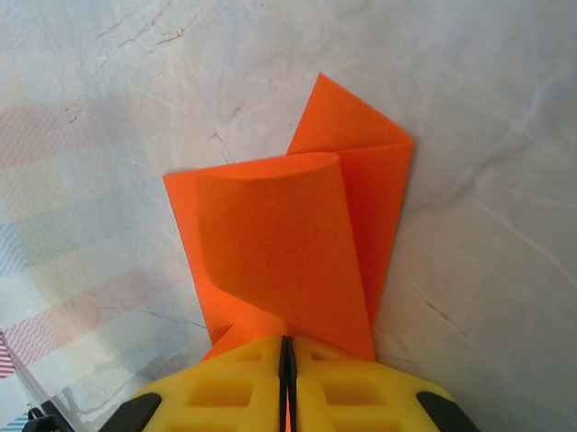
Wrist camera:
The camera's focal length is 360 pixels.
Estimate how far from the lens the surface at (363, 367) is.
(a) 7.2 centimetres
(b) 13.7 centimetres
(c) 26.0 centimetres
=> a
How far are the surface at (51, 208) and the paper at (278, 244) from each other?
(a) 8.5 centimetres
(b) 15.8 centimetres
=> b
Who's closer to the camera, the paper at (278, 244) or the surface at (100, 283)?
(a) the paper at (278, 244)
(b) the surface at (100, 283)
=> a
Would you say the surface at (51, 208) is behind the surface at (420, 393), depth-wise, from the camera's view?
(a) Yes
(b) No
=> a
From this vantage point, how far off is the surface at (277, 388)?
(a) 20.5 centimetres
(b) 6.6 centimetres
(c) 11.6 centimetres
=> b
